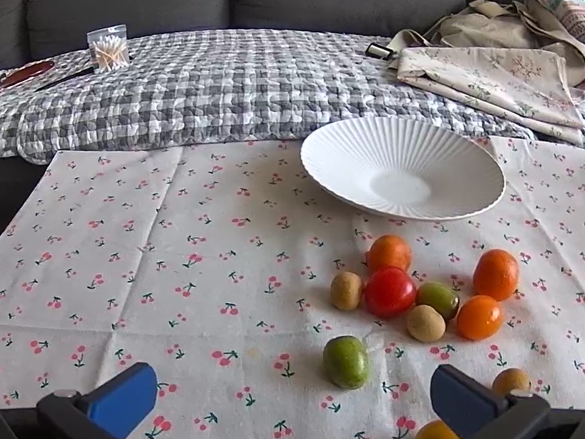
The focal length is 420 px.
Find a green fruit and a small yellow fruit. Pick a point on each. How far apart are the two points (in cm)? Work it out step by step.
Green fruit: at (344, 353), depth ≈ 25.9 cm
Small yellow fruit: at (348, 284), depth ≈ 30.8 cm
Gap across the image ≈ 4.2 cm
Depth gap = 30.8 − 25.9 = 4.9 cm
Straight-line distance = √(gap across the image² + depth gap²) = √(4.2² + 4.9²) = 6.5 cm
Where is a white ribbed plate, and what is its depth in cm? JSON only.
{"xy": [401, 167], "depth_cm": 46.7}
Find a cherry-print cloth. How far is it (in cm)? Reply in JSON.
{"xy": [197, 262], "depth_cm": 36.3}
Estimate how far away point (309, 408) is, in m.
0.26
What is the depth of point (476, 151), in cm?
44.0
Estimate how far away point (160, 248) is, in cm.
37.6
